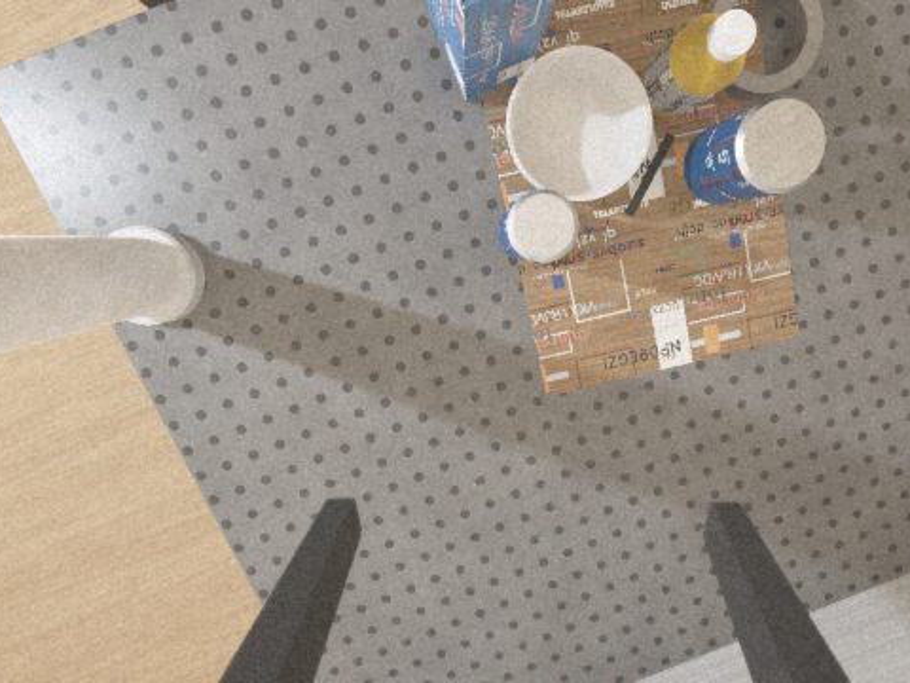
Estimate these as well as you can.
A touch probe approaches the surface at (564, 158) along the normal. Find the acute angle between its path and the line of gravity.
0 degrees
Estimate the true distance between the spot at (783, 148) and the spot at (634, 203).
13.9 cm
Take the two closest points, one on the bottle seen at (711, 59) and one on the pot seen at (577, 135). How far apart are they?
1.5 cm
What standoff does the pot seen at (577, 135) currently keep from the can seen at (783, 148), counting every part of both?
5.1 cm
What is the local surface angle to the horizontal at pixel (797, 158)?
0 degrees
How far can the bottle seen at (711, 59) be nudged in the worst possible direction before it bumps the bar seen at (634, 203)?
1.2 cm
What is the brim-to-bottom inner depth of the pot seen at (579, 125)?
4.8 cm
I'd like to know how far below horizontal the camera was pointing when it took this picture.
80 degrees
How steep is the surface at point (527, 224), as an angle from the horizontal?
0 degrees
